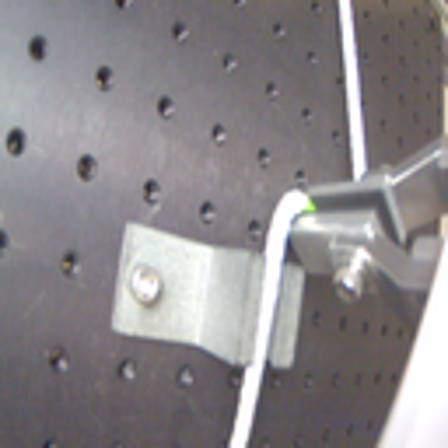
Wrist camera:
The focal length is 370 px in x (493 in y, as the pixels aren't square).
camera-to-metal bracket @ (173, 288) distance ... 5.0 inches.
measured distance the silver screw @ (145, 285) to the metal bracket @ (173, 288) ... 0.5 inches.
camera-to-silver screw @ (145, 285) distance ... 4.6 inches.
